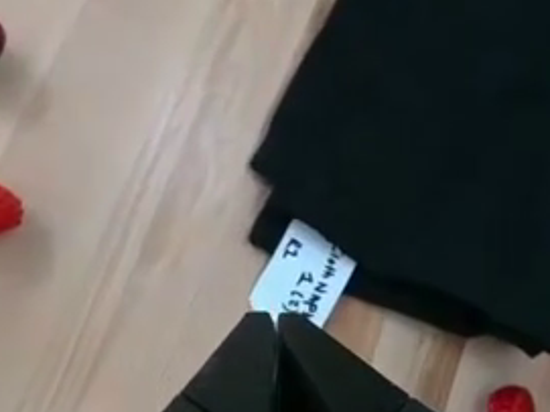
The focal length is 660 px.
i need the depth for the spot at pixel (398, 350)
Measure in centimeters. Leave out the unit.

29.4

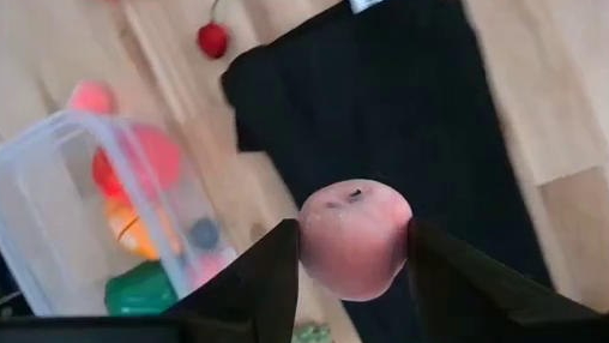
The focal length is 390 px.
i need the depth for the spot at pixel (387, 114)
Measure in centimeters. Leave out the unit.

25.1

